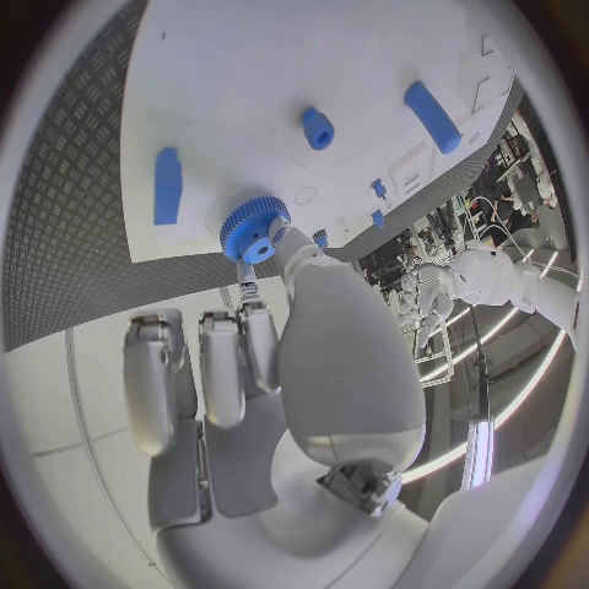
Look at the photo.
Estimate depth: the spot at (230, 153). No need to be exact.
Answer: 8 centimetres
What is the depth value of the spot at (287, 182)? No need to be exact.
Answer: 13 centimetres
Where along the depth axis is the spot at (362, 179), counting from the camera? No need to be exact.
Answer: 16 centimetres
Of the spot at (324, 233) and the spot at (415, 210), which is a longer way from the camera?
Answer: the spot at (415, 210)
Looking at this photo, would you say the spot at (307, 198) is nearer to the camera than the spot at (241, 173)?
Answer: nope
